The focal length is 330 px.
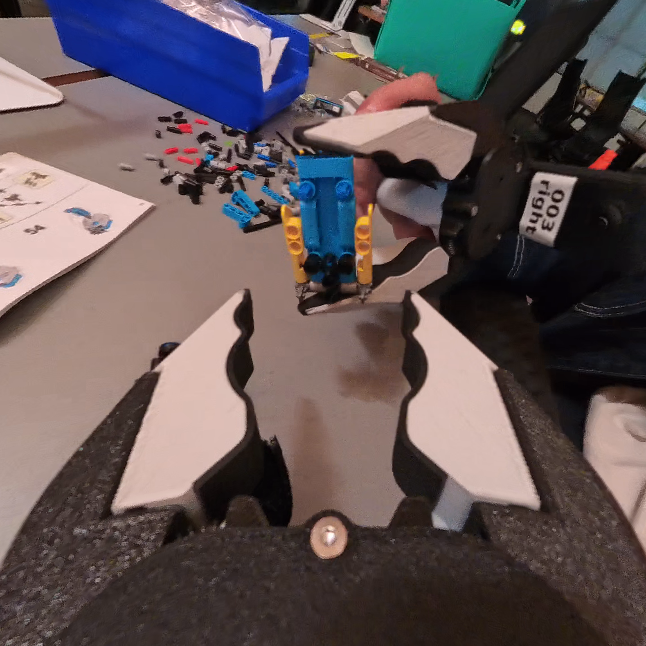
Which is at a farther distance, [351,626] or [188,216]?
[188,216]

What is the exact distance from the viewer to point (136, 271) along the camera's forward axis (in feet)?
0.830

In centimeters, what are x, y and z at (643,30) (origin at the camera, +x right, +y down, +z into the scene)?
(441.6, -404.8, 443.7)

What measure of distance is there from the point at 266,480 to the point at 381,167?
195 mm

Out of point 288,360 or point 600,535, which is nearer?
point 600,535

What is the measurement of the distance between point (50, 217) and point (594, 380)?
0.541 m

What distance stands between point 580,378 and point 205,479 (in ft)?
1.430

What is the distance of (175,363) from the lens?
0.094 meters

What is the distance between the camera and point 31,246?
23.1cm

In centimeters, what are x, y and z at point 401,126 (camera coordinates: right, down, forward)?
(3.3, -8.4, 14.0)

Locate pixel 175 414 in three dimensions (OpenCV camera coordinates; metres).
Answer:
(-0.034, 0.021, 0.078)

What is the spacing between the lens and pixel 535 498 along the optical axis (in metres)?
0.060

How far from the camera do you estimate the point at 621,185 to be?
0.157 metres

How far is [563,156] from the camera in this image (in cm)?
316.7

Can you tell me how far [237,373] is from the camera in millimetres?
94

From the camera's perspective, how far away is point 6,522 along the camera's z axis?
14.5cm

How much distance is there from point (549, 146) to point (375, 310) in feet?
15.490

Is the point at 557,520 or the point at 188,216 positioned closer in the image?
the point at 557,520

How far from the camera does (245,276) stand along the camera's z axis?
0.283 m

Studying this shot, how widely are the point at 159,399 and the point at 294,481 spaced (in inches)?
5.14

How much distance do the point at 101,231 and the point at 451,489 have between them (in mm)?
304

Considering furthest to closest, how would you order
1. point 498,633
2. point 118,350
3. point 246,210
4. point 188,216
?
point 246,210, point 188,216, point 118,350, point 498,633

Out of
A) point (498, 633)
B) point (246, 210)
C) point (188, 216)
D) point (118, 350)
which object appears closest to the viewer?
point (498, 633)
